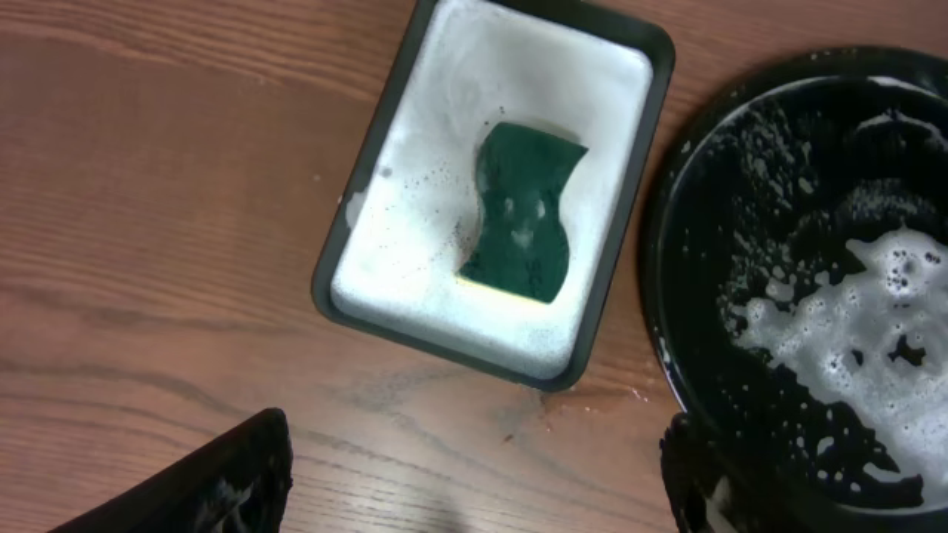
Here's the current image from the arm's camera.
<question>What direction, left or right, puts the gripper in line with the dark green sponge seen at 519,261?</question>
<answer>right</answer>
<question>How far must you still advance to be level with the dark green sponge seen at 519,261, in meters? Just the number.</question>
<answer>0.219</answer>
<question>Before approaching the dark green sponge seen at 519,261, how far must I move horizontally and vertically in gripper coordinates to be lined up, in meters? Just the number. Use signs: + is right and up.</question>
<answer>(0.027, -0.065)</answer>
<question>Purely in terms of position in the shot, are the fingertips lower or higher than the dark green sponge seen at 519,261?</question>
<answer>lower</answer>
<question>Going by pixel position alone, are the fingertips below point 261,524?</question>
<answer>no</answer>
